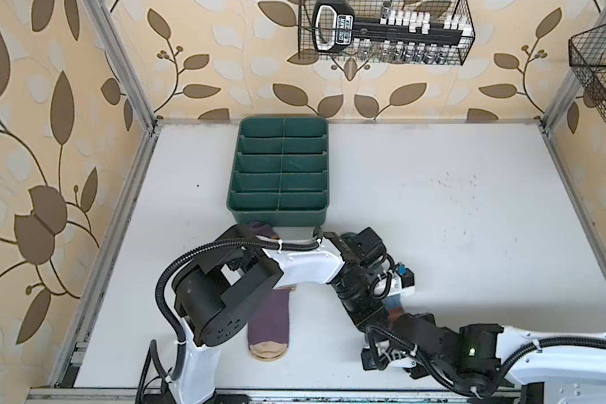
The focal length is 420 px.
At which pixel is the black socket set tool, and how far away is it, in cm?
(336, 28), 85.2 cm
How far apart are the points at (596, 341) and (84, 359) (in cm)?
87.8
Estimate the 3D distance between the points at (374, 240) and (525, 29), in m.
0.677
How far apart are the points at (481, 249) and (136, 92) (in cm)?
99.0
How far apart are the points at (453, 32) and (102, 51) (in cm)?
83.9
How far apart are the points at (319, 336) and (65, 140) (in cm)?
66.8
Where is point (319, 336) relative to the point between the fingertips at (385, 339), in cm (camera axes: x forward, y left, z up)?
0.7, 13.2, 0.4
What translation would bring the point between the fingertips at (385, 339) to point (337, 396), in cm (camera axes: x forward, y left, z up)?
-5.2, 9.8, -8.4
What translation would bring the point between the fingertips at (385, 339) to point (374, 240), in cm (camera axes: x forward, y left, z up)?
-6.6, 3.1, 21.0
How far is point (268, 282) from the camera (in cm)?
49.6
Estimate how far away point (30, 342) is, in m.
0.778
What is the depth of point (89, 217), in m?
0.974
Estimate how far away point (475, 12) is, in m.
1.002
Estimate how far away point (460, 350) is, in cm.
61.8
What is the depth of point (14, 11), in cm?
74.3
